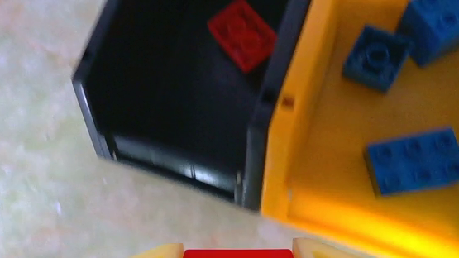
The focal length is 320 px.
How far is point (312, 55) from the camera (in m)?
0.154
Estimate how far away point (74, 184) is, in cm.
26.0
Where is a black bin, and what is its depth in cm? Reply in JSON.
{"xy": [171, 109], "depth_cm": 25.1}
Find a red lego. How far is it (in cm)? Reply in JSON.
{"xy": [244, 35], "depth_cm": 22.7}
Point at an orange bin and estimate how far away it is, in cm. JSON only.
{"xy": [436, 233], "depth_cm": 15.4}
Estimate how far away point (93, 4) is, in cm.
30.1
